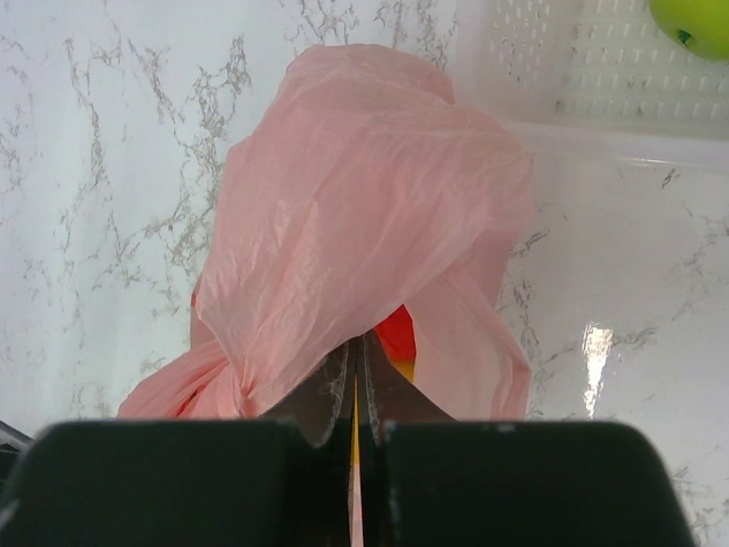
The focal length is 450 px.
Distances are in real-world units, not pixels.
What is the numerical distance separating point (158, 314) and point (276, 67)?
26.8cm

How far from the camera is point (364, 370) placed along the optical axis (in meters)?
0.10

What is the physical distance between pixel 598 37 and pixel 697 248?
0.15 metres

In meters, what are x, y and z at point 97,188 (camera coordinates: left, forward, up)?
(0.292, 0.487, 0.093)

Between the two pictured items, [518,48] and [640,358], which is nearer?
[640,358]

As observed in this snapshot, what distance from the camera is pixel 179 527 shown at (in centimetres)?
2.9

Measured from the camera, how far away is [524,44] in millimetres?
313

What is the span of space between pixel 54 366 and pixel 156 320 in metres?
0.18

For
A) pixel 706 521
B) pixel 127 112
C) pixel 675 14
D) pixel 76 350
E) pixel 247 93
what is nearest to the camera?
pixel 675 14

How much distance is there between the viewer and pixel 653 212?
0.29m

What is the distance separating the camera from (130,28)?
0.46m

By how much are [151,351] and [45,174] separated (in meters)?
0.26

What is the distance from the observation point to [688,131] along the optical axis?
27.8 centimetres

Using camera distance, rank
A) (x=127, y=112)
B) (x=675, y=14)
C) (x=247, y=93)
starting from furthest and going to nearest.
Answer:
(x=127, y=112) → (x=247, y=93) → (x=675, y=14)

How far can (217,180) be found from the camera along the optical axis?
0.42 metres

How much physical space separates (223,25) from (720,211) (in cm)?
42.1

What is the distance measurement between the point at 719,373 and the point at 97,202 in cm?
57.1

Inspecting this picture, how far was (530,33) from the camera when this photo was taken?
1.021ft

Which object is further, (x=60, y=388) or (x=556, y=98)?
(x=60, y=388)

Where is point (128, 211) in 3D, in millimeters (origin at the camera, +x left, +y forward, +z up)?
(248, 469, 65)

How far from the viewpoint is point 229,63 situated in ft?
1.35

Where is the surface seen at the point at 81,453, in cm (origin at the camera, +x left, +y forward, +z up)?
(2.1, 3.3, -1.3)
